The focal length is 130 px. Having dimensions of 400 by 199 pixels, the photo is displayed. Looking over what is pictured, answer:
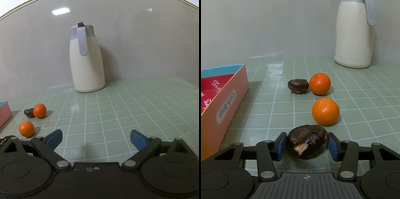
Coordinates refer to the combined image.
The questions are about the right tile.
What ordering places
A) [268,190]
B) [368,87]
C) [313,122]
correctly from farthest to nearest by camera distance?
[368,87]
[313,122]
[268,190]

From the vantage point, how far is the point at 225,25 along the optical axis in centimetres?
41.4

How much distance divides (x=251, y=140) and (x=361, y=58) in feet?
1.178

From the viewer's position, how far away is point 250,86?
11.85 inches

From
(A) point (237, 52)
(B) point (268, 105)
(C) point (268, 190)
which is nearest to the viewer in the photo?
(C) point (268, 190)

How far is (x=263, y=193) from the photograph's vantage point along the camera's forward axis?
0.046 meters

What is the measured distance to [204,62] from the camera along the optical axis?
19.03 inches

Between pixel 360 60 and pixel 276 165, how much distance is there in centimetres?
36.1

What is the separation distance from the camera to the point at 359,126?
0.179 metres

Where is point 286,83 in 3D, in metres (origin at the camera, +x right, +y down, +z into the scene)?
(-0.032, -0.037, 0.306)

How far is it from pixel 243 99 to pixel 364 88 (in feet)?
0.842

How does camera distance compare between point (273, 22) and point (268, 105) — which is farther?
point (273, 22)

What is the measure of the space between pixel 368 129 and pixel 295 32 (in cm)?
40.8

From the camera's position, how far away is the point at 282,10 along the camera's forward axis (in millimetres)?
402

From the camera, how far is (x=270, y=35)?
1.466 feet

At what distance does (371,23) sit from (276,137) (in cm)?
32.8

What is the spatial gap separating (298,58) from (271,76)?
18.1 cm

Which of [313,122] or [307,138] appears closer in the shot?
[307,138]

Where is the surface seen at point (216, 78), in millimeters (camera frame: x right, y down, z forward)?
(-200, -50, 275)

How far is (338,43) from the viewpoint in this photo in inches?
14.77

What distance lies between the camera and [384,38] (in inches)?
17.27

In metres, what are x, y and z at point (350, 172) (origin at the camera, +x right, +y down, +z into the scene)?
(0.026, 0.038, 0.060)

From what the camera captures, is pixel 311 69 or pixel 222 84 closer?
pixel 222 84
